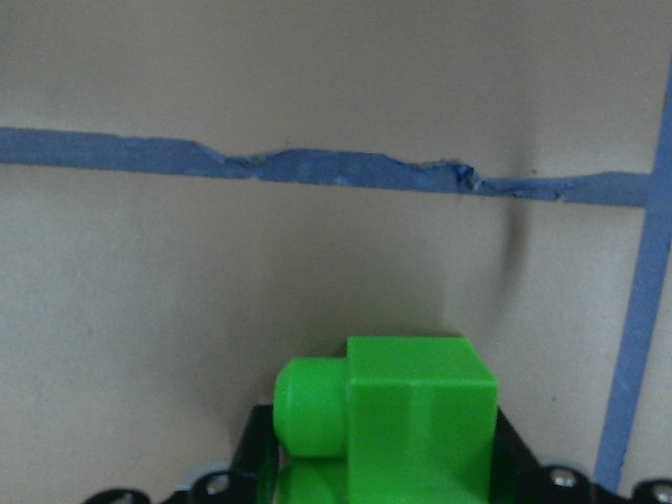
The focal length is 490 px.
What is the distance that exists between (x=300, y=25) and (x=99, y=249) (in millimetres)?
89

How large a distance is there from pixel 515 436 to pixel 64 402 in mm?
140

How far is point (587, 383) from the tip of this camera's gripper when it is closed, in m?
0.072

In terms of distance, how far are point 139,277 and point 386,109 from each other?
90 mm

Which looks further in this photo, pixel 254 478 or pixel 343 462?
pixel 343 462

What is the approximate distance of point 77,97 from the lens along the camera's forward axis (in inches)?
5.37

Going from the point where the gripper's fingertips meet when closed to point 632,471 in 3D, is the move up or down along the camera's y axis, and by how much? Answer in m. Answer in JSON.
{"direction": "down", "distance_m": 0.018}

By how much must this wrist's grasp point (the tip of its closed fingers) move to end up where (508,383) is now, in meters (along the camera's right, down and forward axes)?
(0.044, -0.016, 0.000)

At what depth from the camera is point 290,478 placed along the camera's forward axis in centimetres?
11.0

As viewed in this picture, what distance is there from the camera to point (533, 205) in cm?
14.6

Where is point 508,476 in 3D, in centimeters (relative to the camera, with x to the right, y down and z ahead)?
(4.0, 5.4, 11.5)

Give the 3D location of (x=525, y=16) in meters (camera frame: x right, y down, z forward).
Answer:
(0.051, -0.064, 0.134)

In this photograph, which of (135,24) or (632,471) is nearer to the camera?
(135,24)

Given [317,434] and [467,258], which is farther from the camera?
[467,258]

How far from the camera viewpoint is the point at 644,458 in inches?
6.61

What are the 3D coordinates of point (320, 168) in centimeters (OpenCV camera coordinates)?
(-0.6, -2.4, 14.3)

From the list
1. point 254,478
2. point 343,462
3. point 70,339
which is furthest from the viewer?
point 70,339

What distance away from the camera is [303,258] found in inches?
5.85

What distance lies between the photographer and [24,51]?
13.3 cm

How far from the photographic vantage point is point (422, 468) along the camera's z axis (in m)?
0.123

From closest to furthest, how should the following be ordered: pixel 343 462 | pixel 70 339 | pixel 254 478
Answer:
pixel 254 478 < pixel 343 462 < pixel 70 339

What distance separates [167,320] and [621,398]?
151mm

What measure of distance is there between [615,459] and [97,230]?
18.7 centimetres

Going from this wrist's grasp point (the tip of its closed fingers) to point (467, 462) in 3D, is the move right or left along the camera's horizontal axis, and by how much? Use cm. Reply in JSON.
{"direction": "right", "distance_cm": 2.1}

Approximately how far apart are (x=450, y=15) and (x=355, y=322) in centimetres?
9.4

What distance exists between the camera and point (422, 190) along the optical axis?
0.475 feet

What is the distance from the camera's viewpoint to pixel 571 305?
154mm
